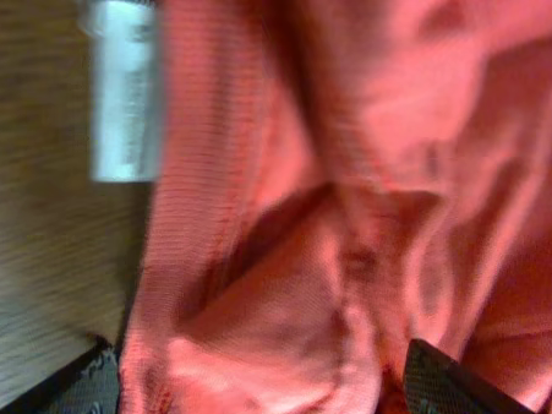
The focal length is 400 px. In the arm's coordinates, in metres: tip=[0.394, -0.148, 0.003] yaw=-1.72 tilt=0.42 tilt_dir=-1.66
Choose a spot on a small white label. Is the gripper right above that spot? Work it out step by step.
Small white label: at (121, 91)
Going straight down, the gripper lands at: (247, 342)
Offset right in the picture ~ -0.021 m
Offset up in the picture ~ 0.062 m
Picture right, in the arm's axes = (cos(yaw), sin(yaw)) = (cos(-1.72), sin(-1.72)) = (-0.149, -0.989)
Picture up, in the arm's axes = (-sin(yaw), cos(yaw)) = (0.989, -0.149)
Move = offset right * picture right + offset up * picture up = -0.021 * (-0.149, -0.989) + 0.062 * (0.989, -0.149) = (0.064, 0.012) m
Target = tip + move = (0.394, -0.148) + (0.064, 0.012) = (0.458, -0.136) m
Distance to move = sqrt(0.064**2 + 0.012**2) = 0.065 m
Lined up (within 0.02 m)? 0.065 >= 0.02, so no
